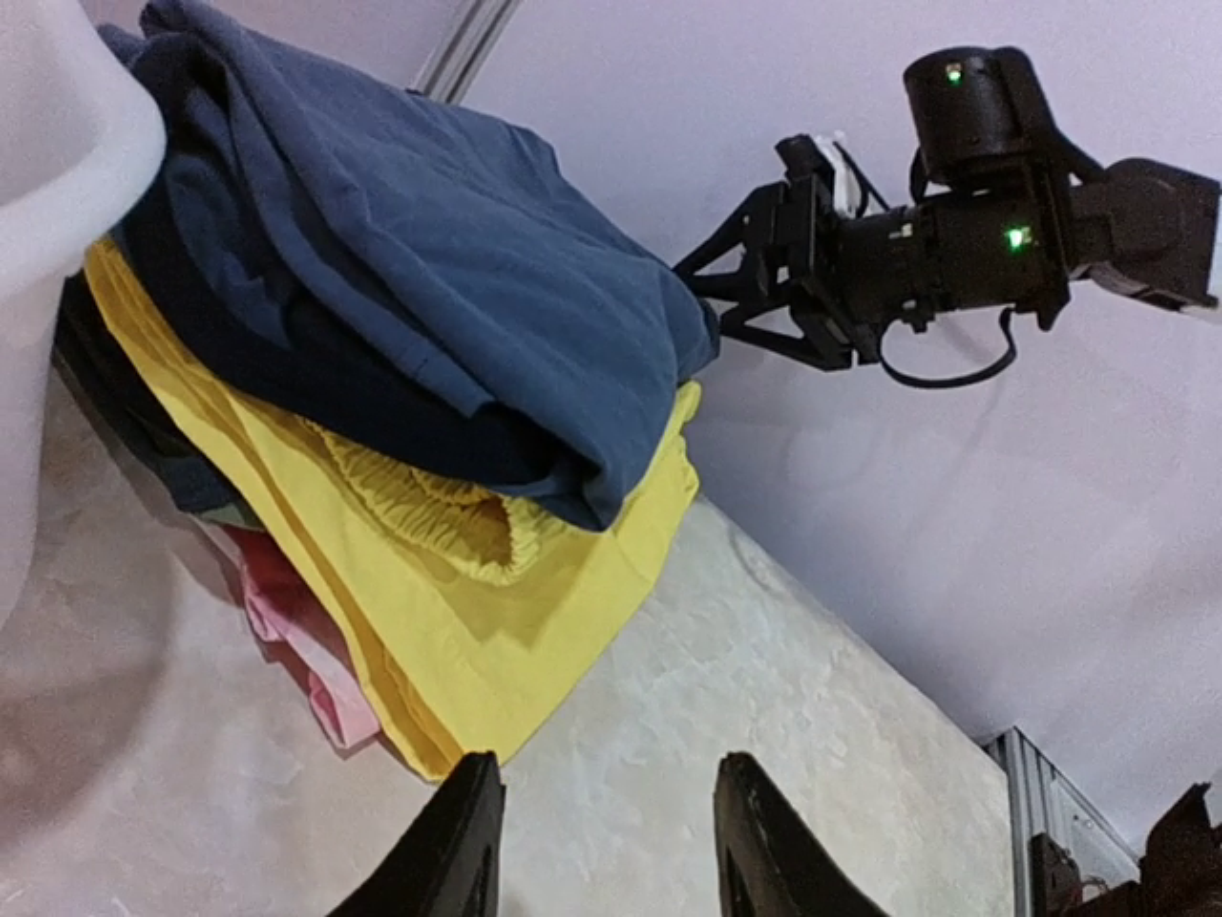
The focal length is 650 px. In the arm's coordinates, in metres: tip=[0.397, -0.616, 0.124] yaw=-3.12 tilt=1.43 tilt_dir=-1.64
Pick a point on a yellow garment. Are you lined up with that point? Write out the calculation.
Yellow garment: at (464, 660)
Spot straight below the gripper: (382, 908)
Offset right in the image: about -0.003 m
Offset up in the image: about 0.068 m
Image right, in the arm's axes = (cos(yaw), sin(yaw)) = (cos(-3.12), sin(-3.12)) = (-1.000, -0.022)
Image up, in the arm's axes = (-sin(yaw), cos(yaw)) = (0.022, -1.000)
Move = offset right * image right + offset up * image up = -0.003 * (-1.000, -0.022) + 0.068 * (0.022, -1.000) = (0.004, -0.068) m
Goal = tip + move = (0.397, -0.616) + (0.004, -0.068) = (0.401, -0.684) m
Length of the move = sqrt(0.004^2 + (-0.068)^2) = 0.068 m
Lined up (within 0.02 m)? 0.068 >= 0.02, so no
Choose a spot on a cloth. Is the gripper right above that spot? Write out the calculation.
Cloth: at (287, 616)
Spot straight below the gripper: (382, 908)
Offset right in the image: about -0.055 m
Offset up in the image: about 0.071 m
Image right, in the arm's axes = (cos(yaw), sin(yaw)) = (cos(-3.12), sin(-3.12)) = (-1.000, -0.022)
Image up, in the arm's axes = (-sin(yaw), cos(yaw)) = (0.022, -1.000)
Move = offset right * image right + offset up * image up = -0.055 * (-1.000, -0.022) + 0.071 * (0.022, -1.000) = (0.057, -0.070) m
Goal = tip + move = (0.397, -0.616) + (0.057, -0.070) = (0.454, -0.686) m
Length of the move = sqrt(0.057^2 + (-0.070)^2) = 0.090 m
Lined up (within 0.02 m)? 0.090 >= 0.02, so no
